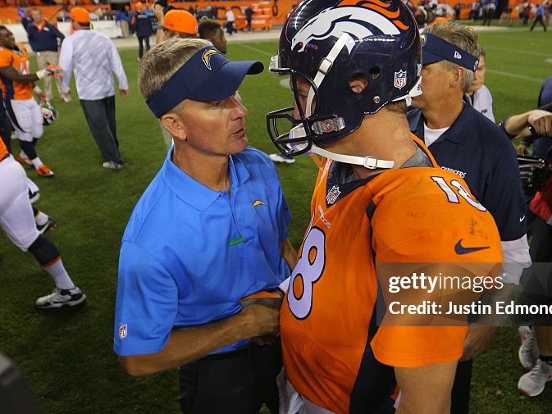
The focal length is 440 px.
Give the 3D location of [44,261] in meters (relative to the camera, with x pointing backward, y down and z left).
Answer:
(-4.24, 0.50, 2.15)

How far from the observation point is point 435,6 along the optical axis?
334 inches

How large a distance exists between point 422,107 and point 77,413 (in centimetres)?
327

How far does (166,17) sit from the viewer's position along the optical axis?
5.96 meters

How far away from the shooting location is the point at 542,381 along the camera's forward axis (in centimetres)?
336

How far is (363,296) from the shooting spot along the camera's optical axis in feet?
4.56

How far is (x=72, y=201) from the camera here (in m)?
6.84

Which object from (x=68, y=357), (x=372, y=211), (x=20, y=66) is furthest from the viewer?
(x=20, y=66)

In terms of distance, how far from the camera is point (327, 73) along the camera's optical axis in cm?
140

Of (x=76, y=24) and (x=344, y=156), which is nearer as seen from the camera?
(x=344, y=156)

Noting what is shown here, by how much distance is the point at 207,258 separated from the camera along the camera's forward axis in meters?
1.96

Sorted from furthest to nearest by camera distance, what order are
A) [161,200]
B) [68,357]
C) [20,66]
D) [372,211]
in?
[20,66] → [68,357] → [161,200] → [372,211]

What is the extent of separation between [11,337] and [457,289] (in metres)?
4.23

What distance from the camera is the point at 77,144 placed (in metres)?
9.16

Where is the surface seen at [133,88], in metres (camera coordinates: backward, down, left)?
(-13.52, -3.59, 4.29)

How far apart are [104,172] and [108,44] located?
2.12 m

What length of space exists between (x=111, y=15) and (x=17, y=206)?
2560cm

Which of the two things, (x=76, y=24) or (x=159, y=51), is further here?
(x=76, y=24)

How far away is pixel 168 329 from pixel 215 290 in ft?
0.92

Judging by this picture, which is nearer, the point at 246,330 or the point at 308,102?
the point at 308,102

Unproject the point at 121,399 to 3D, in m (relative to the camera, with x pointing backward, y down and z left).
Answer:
(-3.48, 1.48, 1.18)

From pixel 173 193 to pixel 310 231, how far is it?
0.65 metres

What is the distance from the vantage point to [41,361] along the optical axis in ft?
12.6
